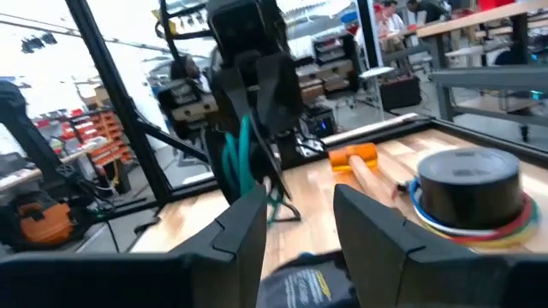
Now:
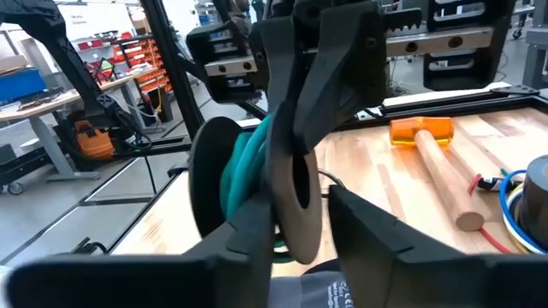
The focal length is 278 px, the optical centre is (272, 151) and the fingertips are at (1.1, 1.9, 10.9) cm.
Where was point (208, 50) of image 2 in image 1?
[173, 100]
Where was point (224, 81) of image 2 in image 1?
[186, 125]
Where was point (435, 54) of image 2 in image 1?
[325, 78]
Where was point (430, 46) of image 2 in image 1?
[322, 74]
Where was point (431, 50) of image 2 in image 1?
[323, 76]
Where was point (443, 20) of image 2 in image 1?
[326, 60]
